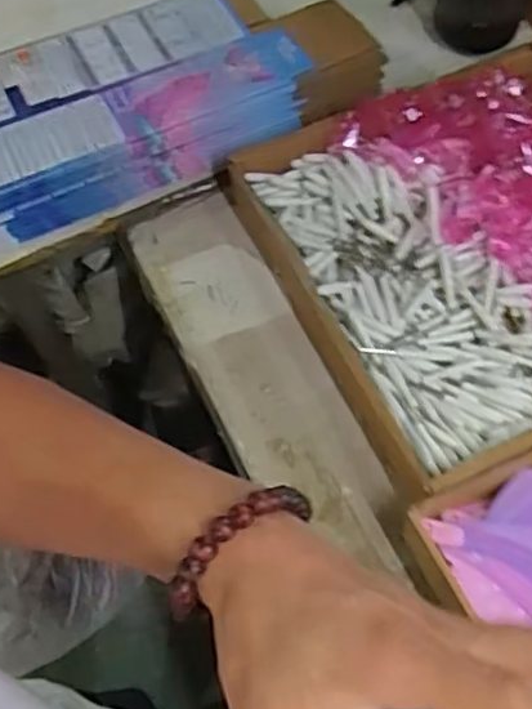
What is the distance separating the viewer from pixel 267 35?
0.80m

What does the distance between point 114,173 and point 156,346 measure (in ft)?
1.02

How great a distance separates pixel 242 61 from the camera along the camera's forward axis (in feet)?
2.56

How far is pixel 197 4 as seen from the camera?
32.90 inches

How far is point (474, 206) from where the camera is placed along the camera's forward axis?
72.0 cm

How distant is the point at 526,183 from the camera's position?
723 millimetres

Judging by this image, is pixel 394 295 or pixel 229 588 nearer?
pixel 229 588

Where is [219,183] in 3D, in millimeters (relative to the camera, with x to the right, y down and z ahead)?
(-44, -170, 787)

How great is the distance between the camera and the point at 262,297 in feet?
2.35

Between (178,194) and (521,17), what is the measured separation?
0.42 metres

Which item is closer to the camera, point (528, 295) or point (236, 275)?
point (528, 295)

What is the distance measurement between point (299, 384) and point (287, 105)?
29.5cm

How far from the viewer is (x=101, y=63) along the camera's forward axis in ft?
2.62

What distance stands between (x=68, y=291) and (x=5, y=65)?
0.23m

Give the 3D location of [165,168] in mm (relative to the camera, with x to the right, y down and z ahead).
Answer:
(-95, -179, 766)

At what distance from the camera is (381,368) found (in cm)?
64.3

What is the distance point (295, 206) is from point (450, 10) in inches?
12.20

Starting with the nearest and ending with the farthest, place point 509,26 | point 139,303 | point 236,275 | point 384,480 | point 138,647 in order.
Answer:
point 384,480
point 236,275
point 509,26
point 139,303
point 138,647

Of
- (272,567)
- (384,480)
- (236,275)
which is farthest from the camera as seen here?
(236,275)

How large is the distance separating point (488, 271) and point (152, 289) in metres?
0.32

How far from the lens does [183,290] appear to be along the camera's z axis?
0.73m

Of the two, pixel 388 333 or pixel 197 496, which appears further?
pixel 388 333

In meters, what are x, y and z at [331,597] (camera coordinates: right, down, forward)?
(0.022, 0.080, 0.244)
